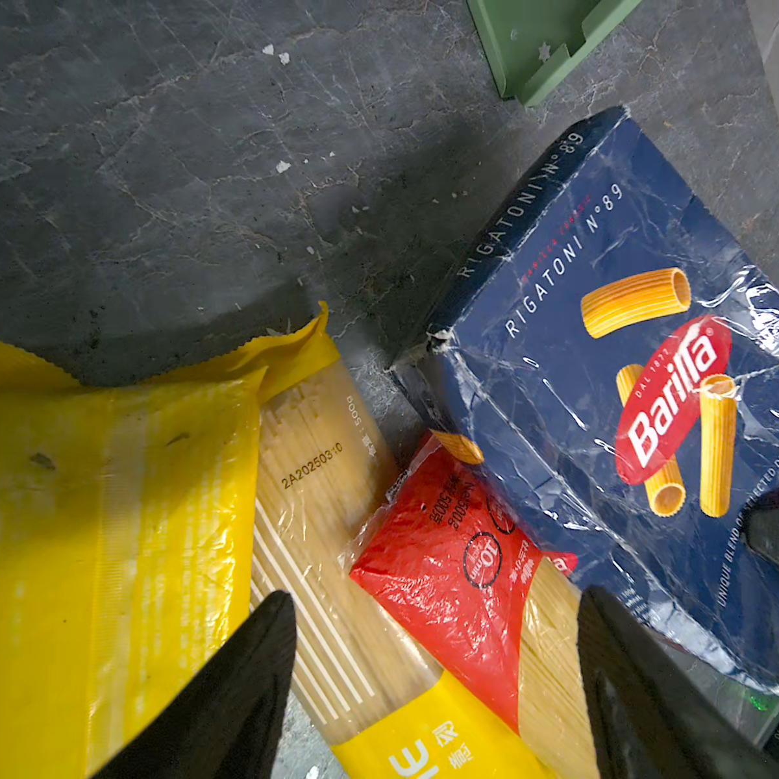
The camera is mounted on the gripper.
If a hook dragged the wide Barilla box located at (618, 371) horizontally until it lined up with the picture's centre, would it move right or left?
1) right 2) left
2) left
Would a gripper entering from the right border of the photo reach the wide Barilla box located at (618, 371) sooner than one entering from the left border?
1) yes 2) no
1) yes
